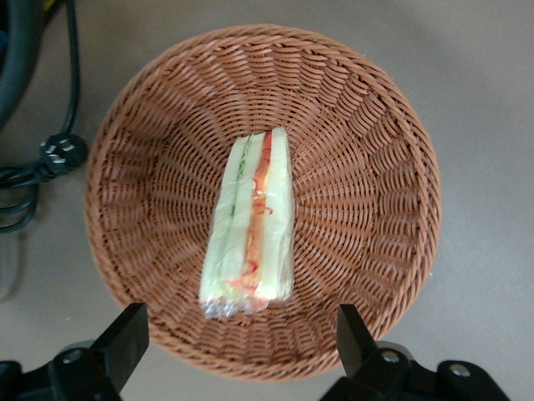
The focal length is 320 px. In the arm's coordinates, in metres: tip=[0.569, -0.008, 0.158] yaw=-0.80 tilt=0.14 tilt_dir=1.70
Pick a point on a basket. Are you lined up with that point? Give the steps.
Basket: pixel (227, 83)
Spot straight below the gripper: (254, 288)
Gap right in the picture ~ -0.038 m
Gap up in the picture ~ 0.149 m
Picture right, in the arm's axes = (cos(yaw), sin(yaw)) = (cos(-0.80), sin(-0.80)) = (0.697, -0.717)
Picture up, in the arm's axes = (-sin(yaw), cos(yaw)) = (0.717, 0.697)
Move = gap right * picture right + gap up * picture up = -0.038 * (0.697, -0.717) + 0.149 * (0.717, 0.697) = (0.080, 0.131) m
Target = tip + move = (0.569, -0.008) + (0.080, 0.131) = (0.649, 0.123) m
Length of the move = sqrt(0.080**2 + 0.131**2) = 0.153 m
Lined up (within 0.02 m)? 0.153 >= 0.02, so no
